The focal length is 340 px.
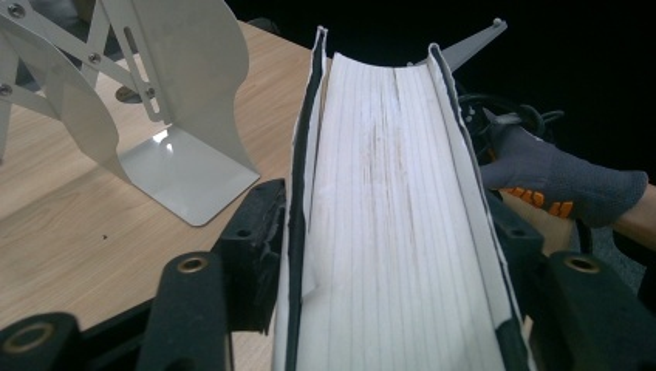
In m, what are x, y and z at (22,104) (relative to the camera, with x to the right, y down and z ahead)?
(-0.241, -0.064, 0.264)

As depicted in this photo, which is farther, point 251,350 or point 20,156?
point 20,156

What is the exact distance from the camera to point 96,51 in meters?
0.284

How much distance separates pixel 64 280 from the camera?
25.8 centimetres

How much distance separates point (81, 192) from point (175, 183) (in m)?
0.084

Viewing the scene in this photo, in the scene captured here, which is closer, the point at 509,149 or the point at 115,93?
the point at 509,149

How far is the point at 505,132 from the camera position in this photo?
29.1 centimetres

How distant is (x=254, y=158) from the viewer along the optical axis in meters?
0.371

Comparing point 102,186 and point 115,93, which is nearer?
point 102,186

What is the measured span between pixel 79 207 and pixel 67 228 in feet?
0.072

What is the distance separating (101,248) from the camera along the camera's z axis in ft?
0.914

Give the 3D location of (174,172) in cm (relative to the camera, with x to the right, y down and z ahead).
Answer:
(-15.5, -1.3, 33.9)

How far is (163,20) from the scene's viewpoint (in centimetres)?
27.9

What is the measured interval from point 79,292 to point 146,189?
10.5 centimetres

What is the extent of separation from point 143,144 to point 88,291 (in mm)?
165

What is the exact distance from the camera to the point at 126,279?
0.264 metres

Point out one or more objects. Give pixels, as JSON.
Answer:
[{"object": "book", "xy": [387, 232]}]

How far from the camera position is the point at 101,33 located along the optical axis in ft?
0.922
